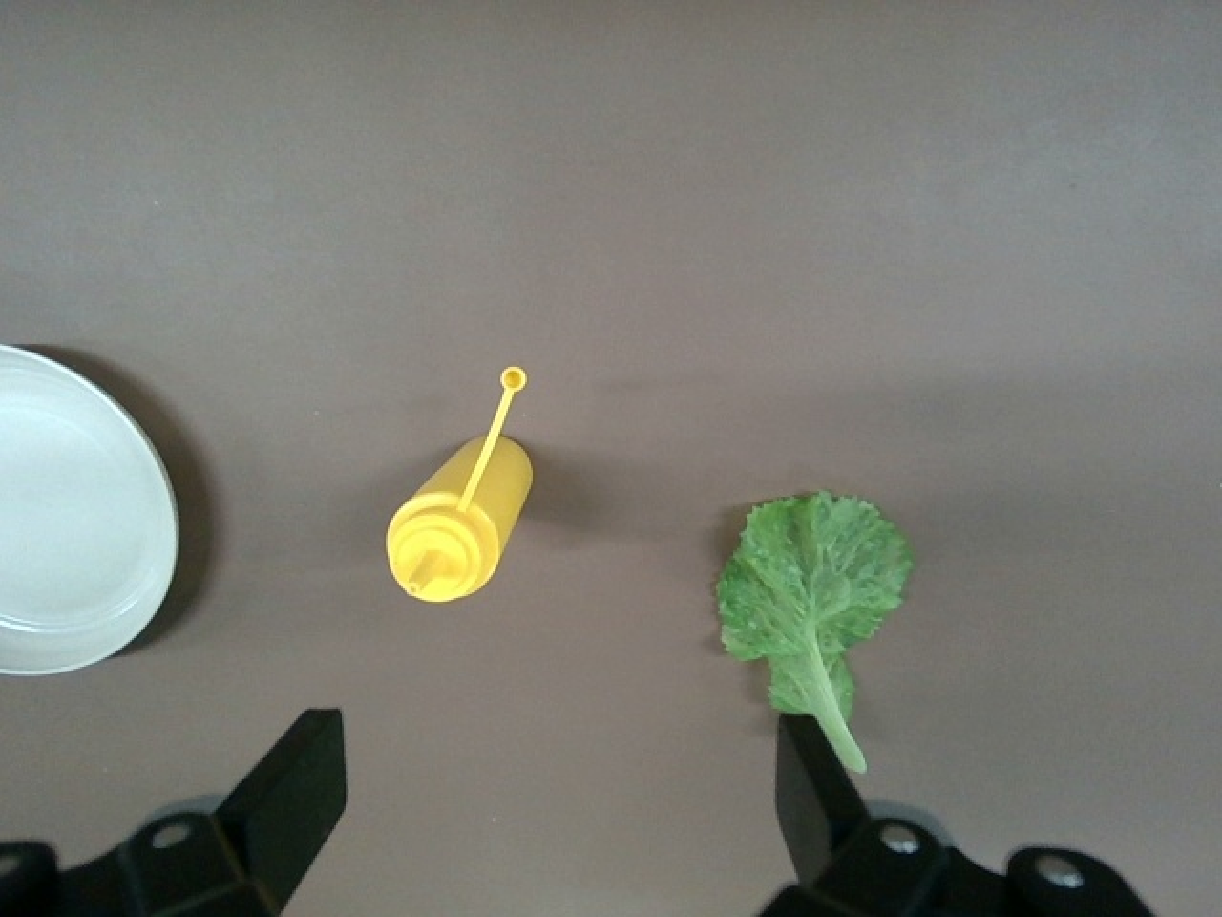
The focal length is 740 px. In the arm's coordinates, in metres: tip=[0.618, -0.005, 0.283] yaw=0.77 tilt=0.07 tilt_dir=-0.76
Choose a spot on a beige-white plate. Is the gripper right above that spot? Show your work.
Beige-white plate: pixel (67, 505)
Spot straight below the gripper: (591, 473)
Offset right in the image ≈ -0.315 m
Offset up in the image ≈ -0.013 m
Image right, in the arm's axes = (cos(yaw), sin(yaw)) = (cos(0.77), sin(0.77)) = (0.718, 0.696)
Image up, in the arm's axes = (-sin(yaw), cos(yaw)) = (-0.696, 0.718)
Move = offset right · image right + offset up · image up = -0.315 · (0.718, 0.696) + (-0.013) · (-0.696, 0.718) = (-0.217, -0.229) m
Target = tip + move = (0.618, -0.005) + (-0.217, -0.229) = (0.401, -0.234) m
Length of the move = √((-0.217)² + (-0.229)²) = 0.315 m
Lined up (within 0.02 m)? 0.315 ≥ 0.02, so no
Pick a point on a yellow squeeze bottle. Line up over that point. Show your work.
Yellow squeeze bottle: pixel (461, 526)
Spot straight below the gripper: (591, 473)
Offset right in the image ≈ -0.050 m
Offset up in the image ≈ 0.009 m (as if seen from straight overhead; perspective puts the point's pixel below the landing spot)
Image right, in the arm's axes = (cos(yaw), sin(yaw)) = (cos(0.77), sin(0.77)) = (0.718, 0.696)
Image up, in the arm's axes = (-sin(yaw), cos(yaw)) = (-0.696, 0.718)
Move = offset right · image right + offset up · image up = -0.050 · (0.718, 0.696) + 0.009 · (-0.696, 0.718) = (-0.042, -0.028) m
Target = tip + move = (0.618, -0.005) + (-0.042, -0.028) = (0.576, -0.033) m
Length of the move = √((-0.042)² + (-0.028)²) = 0.050 m
Lined up before the move (within 0.02 m)? 0.050 ≥ 0.02, so no
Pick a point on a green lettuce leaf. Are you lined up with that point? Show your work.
Green lettuce leaf: pixel (812, 583)
Spot straight below the gripper: (591, 473)
Offset right in the image ≈ 0.131 m
Offset up in the image ≈ -0.066 m
Image right, in the arm's axes = (cos(yaw), sin(yaw)) = (cos(0.77), sin(0.77)) = (0.718, 0.696)
Image up, in the arm's axes = (-sin(yaw), cos(yaw)) = (-0.696, 0.718)
Move = offset right · image right + offset up · image up = 0.131 · (0.718, 0.696) + (-0.066) · (-0.696, 0.718) = (0.140, 0.044) m
Target = tip + move = (0.618, -0.005) + (0.140, 0.044) = (0.758, 0.039) m
Length of the move = √(0.140² + 0.044²) = 0.147 m
Lined up (within 0.02 m)? 0.147 ≥ 0.02, so no
